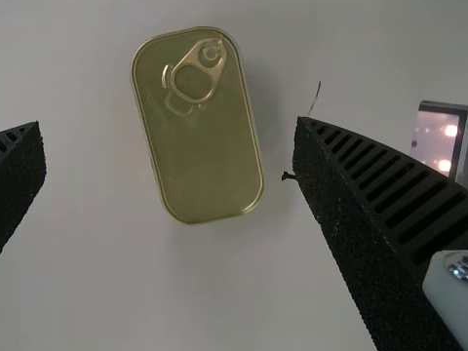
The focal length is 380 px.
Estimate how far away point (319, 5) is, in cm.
23.7
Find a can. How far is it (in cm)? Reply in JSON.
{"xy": [208, 145], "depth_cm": 20.1}
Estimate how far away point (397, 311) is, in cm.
6.8
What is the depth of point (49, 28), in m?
0.23
